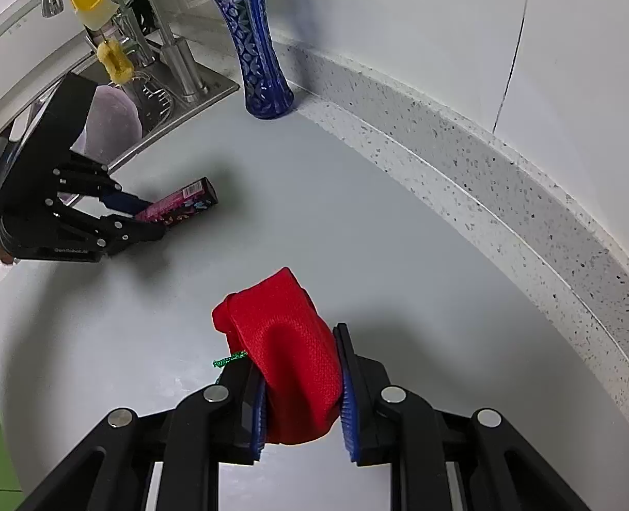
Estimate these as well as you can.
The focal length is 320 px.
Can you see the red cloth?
Yes.

